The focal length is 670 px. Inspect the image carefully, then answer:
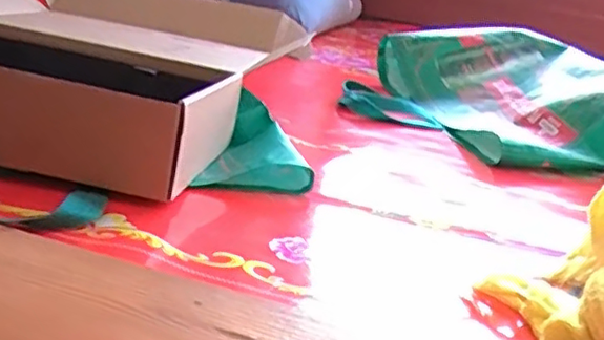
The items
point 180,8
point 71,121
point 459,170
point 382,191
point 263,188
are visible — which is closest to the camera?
point 71,121

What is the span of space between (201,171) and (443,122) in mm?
545

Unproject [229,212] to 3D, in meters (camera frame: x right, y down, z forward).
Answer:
(-0.068, 0.040, 0.619)

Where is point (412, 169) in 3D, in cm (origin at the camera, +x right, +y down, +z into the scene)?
(13.6, 0.0, 82.6)

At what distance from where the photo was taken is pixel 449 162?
0.884m

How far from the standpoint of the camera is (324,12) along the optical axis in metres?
1.593

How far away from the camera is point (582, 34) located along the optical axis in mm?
1968

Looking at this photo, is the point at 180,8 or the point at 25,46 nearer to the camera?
the point at 25,46

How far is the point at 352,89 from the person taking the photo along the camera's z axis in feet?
3.442

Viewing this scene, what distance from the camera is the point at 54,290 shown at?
1.186 feet

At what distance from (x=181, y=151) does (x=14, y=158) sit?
170 mm

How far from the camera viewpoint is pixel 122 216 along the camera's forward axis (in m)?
0.512

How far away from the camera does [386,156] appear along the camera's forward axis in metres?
0.872

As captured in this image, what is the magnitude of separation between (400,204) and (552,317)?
0.275 metres

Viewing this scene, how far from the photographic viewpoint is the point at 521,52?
3.894 ft

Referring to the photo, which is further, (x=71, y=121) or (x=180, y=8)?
(x=180, y=8)

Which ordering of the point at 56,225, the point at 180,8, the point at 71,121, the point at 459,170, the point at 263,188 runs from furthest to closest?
1. the point at 180,8
2. the point at 459,170
3. the point at 263,188
4. the point at 71,121
5. the point at 56,225

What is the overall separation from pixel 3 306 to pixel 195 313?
101mm

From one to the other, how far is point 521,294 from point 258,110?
41.8 centimetres

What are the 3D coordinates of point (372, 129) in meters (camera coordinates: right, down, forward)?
(0.101, -0.057, 0.970)

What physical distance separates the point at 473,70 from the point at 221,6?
0.463 metres

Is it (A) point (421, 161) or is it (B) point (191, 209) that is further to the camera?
(A) point (421, 161)

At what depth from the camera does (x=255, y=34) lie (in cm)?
99.3
